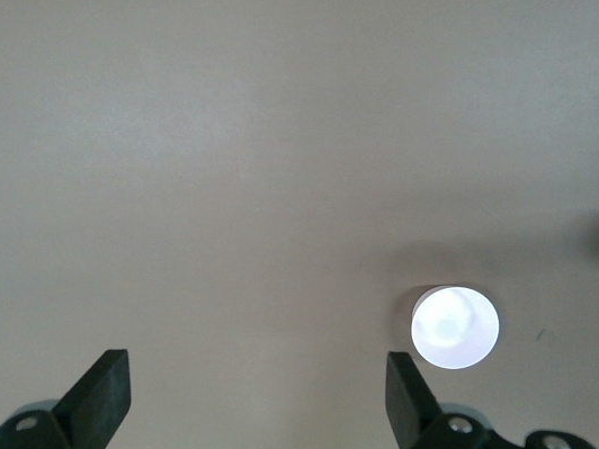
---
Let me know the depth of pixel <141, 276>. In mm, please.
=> 646 mm
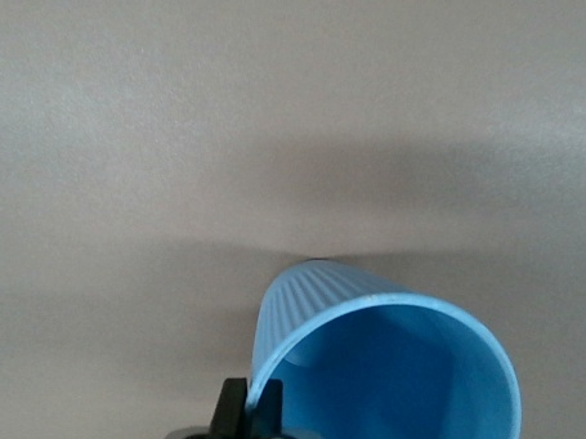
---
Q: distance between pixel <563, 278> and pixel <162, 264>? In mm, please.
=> 193 mm
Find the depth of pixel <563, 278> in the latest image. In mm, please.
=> 242 mm
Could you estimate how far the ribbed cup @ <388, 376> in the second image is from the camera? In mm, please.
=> 218 mm
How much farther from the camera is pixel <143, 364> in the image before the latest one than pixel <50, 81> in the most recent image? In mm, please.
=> 447 mm
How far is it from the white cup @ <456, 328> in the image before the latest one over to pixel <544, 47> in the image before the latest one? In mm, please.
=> 404 mm
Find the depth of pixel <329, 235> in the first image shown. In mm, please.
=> 631 mm
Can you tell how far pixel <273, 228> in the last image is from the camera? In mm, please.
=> 234 mm
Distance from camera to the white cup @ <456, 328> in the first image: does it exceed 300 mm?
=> yes
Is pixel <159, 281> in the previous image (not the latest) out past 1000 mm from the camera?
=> no
